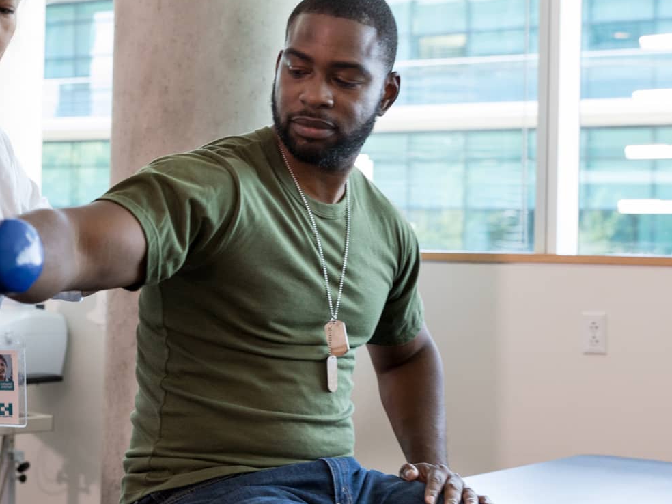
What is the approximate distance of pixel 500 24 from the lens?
404cm

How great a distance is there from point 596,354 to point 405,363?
1.56 metres

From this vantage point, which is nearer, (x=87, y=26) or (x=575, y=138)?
(x=575, y=138)

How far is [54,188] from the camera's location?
5.09m

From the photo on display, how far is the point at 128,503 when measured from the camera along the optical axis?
66.0 inches

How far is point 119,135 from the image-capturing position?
3508 millimetres

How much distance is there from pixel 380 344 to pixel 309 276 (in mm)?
398

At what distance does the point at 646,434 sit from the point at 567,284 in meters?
0.43

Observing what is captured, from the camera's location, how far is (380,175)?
14.1 ft

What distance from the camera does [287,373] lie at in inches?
66.1

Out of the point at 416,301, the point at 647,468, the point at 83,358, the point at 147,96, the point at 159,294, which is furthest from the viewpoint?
the point at 83,358

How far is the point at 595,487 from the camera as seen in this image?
8.55 feet

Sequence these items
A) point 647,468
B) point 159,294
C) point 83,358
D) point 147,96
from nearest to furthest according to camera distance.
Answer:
point 159,294 → point 647,468 → point 147,96 → point 83,358

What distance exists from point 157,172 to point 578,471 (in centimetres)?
153

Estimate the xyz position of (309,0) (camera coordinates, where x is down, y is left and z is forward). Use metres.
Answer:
(-0.34, 0.04, 1.81)

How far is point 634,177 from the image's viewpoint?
3875mm

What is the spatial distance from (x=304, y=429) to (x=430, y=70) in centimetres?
264

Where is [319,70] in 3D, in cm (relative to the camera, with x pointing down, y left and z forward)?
(-24, 2, 176)

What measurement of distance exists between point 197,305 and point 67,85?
361 centimetres

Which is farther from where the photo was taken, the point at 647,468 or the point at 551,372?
the point at 551,372

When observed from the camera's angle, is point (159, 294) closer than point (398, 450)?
Yes

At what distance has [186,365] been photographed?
1636 mm

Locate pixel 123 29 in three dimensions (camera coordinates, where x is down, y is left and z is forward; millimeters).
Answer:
(-587, 560, 3499)
